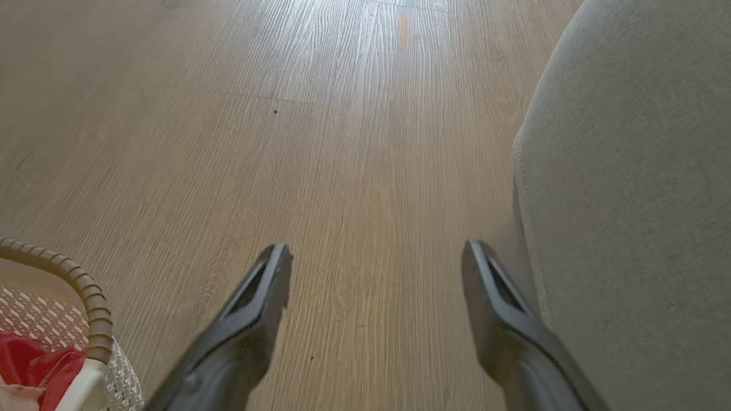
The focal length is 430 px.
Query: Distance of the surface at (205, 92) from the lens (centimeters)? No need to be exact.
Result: 57 centimeters.
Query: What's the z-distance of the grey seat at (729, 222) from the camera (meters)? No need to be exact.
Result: 0.17 meters.
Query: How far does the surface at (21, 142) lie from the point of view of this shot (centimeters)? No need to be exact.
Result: 50 centimeters.
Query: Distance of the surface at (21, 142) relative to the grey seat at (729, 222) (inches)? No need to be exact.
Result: 25 inches.
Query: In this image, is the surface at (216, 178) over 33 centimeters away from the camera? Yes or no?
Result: Yes.
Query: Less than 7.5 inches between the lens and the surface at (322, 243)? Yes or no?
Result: No.
